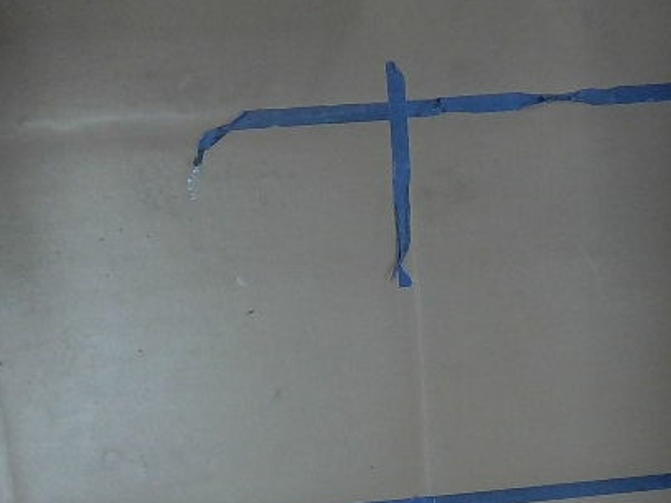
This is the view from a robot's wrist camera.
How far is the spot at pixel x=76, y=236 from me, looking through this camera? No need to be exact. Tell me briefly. Maybe 45 cm.
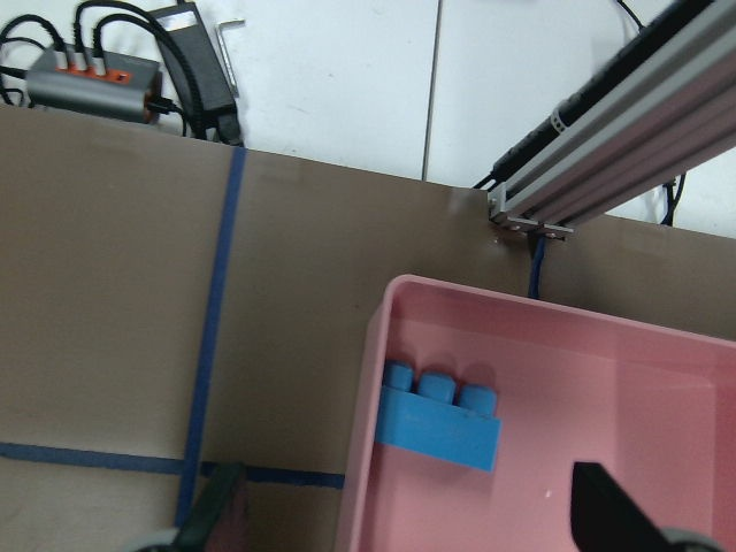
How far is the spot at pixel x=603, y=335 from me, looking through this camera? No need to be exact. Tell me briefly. Maybe 36 cm.
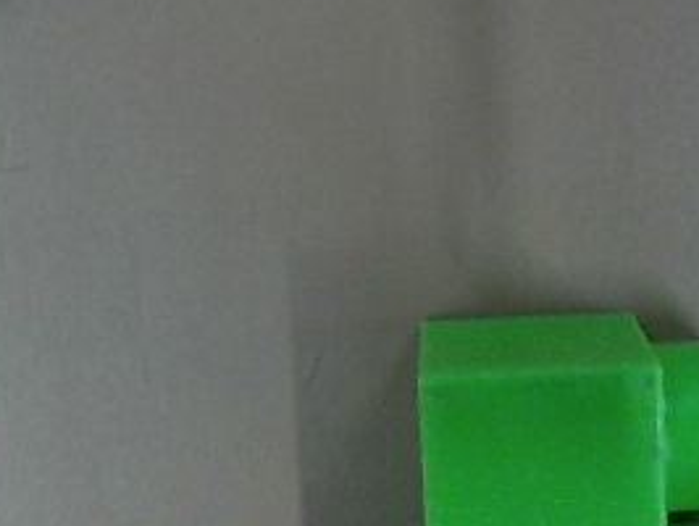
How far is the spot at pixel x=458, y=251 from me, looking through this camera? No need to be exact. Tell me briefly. Maybe 21 cm.
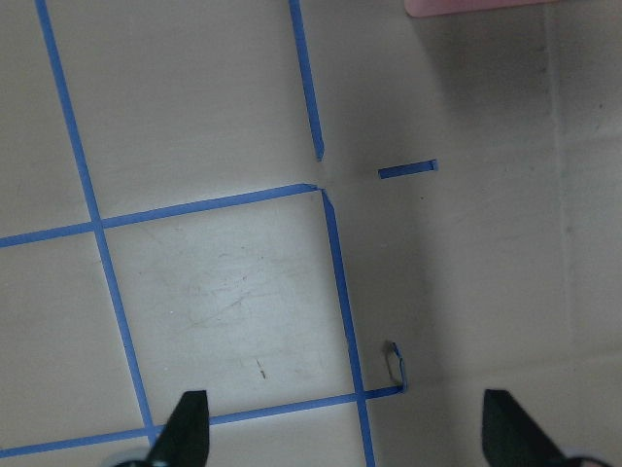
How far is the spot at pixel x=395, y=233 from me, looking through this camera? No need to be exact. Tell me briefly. Maybe 47 cm.
